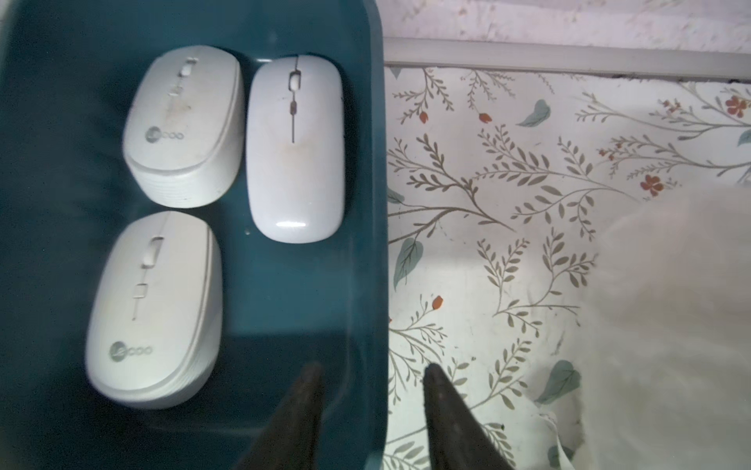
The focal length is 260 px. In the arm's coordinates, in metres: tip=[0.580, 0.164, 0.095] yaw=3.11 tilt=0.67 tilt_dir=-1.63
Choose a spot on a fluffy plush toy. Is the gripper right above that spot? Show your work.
Fluffy plush toy: pixel (670, 304)
Going straight down, the gripper lands at: (373, 380)
Gap right in the picture: about 0.075 m
Gap up in the picture: about 0.027 m
Picture right, in the arm's axes = (cos(yaw), sin(yaw)) = (cos(3.11), sin(3.11)) = (-1.000, 0.032)
Picture up, in the arm's axes = (-sin(yaw), cos(yaw)) = (-0.032, -1.000)
Move = gap right * picture right + gap up * picture up = 0.075 * (-1.000, 0.032) + 0.027 * (-0.032, -1.000) = (-0.076, -0.025) m
Goal = tip + move = (0.580, 0.164) + (-0.076, -0.025) = (0.504, 0.139) m
Length of the move = sqrt((-0.076)^2 + (-0.025)^2) = 0.080 m
Lined up (within 0.02 m)? 0.080 >= 0.02, so no
